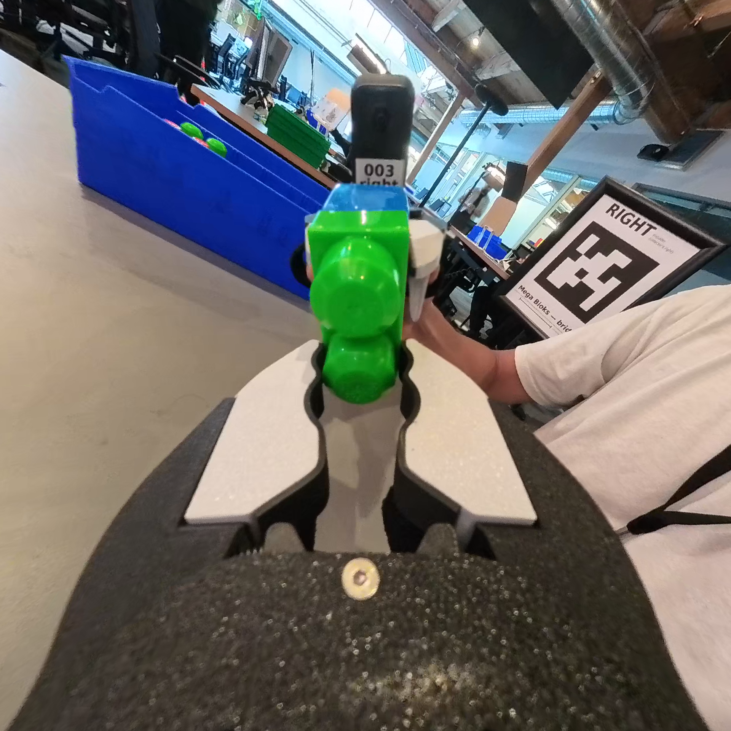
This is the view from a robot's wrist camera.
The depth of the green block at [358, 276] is 8.8 cm.
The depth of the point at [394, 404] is 35.2 cm.
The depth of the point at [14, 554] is 12.1 cm.
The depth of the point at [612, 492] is 33.9 cm.
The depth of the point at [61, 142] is 35.7 cm.
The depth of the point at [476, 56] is 486.8 cm.
